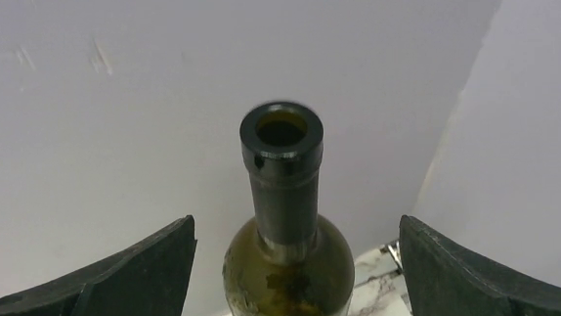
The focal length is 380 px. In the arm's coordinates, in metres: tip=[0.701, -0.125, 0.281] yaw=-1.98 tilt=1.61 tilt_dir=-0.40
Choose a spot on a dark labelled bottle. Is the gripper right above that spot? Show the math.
Dark labelled bottle: at (289, 262)
Where the gripper would land: (295, 227)
Offset right in the picture ≈ -0.004 m
Offset up in the picture ≈ 0.006 m, ignoring height (the point only appears below the landing spot because of the viewpoint)
Picture right, in the arm's axes = (cos(yaw), sin(yaw)) = (cos(-1.98), sin(-1.98)) = (-0.398, -0.917)
Picture up, in the arm's axes = (-sin(yaw), cos(yaw)) = (0.917, -0.398)
Move = offset right · picture right + offset up · picture up = -0.004 · (-0.398, -0.917) + 0.006 · (0.917, -0.398) = (0.007, 0.001) m
Target = tip + move = (0.701, -0.125) + (0.007, 0.001) = (0.708, -0.124) m
Distance to move = √(0.007² + 0.001²) = 0.007 m
Lined up (within 0.02 m)? 0.007 < 0.02, so yes
